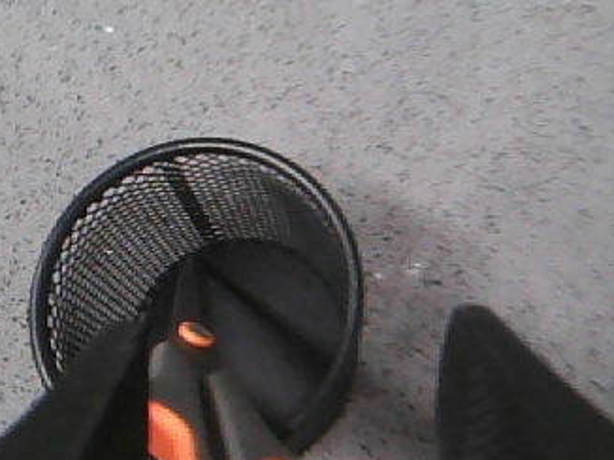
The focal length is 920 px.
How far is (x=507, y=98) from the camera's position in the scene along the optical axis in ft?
1.169

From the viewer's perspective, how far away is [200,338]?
25.3cm

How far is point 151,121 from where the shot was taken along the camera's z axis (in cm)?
36.2

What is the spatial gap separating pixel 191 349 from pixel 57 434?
0.506ft

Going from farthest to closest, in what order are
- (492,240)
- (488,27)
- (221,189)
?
(488,27)
(492,240)
(221,189)

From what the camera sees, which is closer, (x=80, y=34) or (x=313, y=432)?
(x=313, y=432)

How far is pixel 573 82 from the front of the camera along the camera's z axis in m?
0.357

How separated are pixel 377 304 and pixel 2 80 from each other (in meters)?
0.176

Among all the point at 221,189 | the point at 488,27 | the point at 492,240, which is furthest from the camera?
the point at 488,27

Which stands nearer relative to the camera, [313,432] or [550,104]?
[313,432]

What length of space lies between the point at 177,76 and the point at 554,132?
0.149 m

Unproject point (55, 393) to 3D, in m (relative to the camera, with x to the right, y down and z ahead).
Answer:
(-0.025, 0.016, 0.095)

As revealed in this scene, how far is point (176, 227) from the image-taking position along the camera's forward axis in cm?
30.4

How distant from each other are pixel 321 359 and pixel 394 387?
1.07 inches

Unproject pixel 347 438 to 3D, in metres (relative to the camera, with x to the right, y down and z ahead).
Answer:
(0.014, 0.070, 0.324)

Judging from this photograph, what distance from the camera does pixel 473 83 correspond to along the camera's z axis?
0.359 metres

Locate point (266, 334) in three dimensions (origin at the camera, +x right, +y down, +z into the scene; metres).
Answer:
(-0.014, 0.036, 0.329)

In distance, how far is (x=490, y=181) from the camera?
1.140 ft

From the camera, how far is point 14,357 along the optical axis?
1.108 feet

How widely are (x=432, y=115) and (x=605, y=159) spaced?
0.217ft

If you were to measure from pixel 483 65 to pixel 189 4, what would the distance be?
12.3 cm

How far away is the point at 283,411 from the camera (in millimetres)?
319
